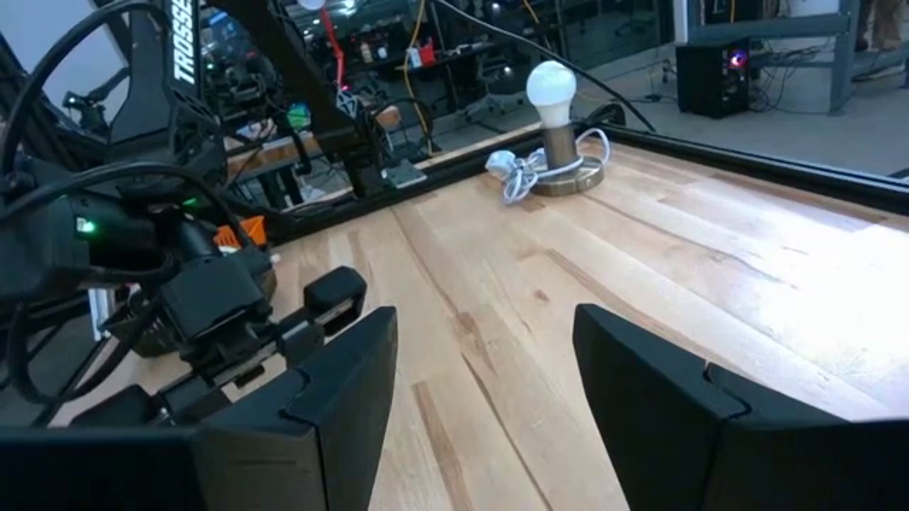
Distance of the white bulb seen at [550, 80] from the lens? Approx. 574 mm.
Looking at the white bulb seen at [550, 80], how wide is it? Approx. 58 mm.
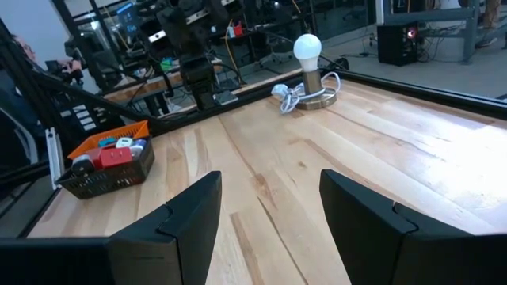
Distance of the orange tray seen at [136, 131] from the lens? Approx. 621 mm.
